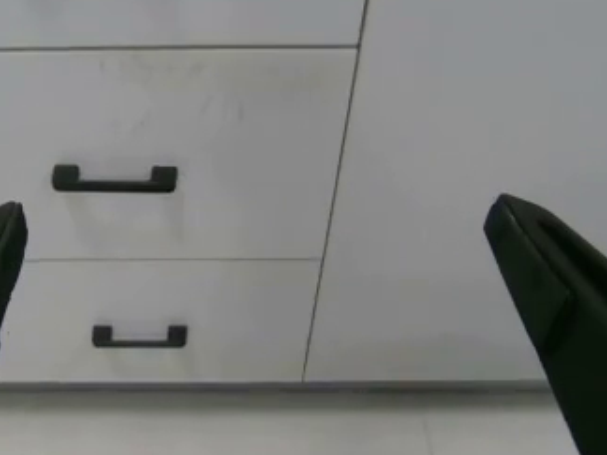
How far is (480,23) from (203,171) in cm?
23.3

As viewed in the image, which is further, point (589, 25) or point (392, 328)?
point (392, 328)

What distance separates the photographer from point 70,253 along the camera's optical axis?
0.56 metres

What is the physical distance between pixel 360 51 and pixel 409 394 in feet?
1.78

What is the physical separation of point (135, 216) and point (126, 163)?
57 millimetres

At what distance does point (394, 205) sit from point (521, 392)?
1.498 feet

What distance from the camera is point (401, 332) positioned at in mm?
692

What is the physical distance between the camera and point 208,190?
0.53m

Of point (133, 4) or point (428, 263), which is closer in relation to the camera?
point (133, 4)

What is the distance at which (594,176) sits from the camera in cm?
56.9

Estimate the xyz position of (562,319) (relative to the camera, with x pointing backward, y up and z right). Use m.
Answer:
(-0.110, -0.016, 0.043)

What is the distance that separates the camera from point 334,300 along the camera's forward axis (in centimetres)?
64.4

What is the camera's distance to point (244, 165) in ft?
1.69

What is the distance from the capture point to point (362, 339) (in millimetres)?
695

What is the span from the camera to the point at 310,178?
1.743 feet

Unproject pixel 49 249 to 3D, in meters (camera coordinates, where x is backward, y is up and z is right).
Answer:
(-0.552, -0.021, -0.238)

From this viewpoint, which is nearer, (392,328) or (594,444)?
(594,444)

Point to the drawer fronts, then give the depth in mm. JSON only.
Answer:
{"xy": [107, 148], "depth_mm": 486}
